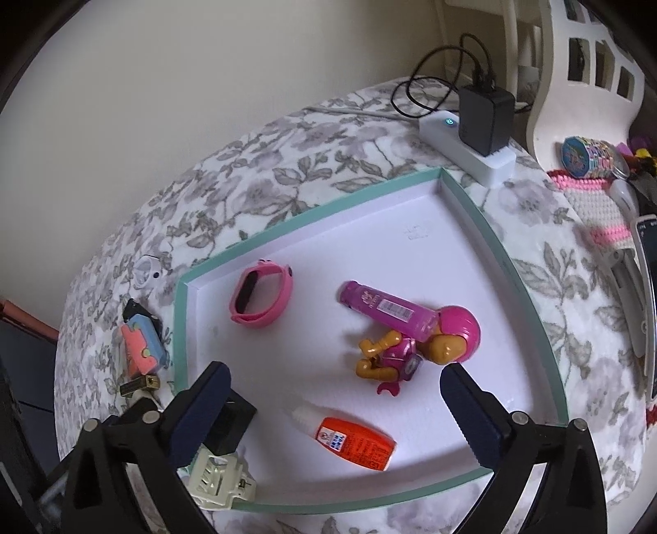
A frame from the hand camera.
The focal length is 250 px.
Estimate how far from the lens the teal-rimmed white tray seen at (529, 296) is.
132 mm

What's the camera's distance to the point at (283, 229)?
227 mm

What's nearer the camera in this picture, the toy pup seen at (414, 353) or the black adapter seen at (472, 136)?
the toy pup

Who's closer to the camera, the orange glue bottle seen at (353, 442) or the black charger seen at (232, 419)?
the orange glue bottle

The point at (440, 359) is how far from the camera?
130 mm

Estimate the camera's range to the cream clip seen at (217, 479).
144 mm

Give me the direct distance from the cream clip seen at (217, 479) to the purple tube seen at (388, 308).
189 mm

